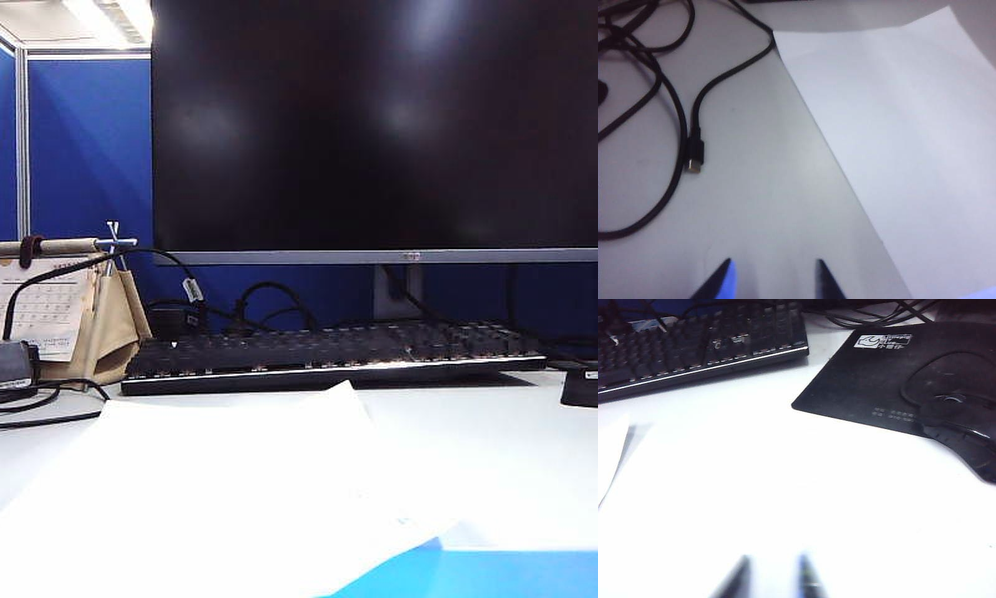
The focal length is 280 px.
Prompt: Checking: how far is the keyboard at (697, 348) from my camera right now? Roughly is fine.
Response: 0.41 m or so.

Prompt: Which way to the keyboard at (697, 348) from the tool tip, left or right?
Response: Left, that's it.

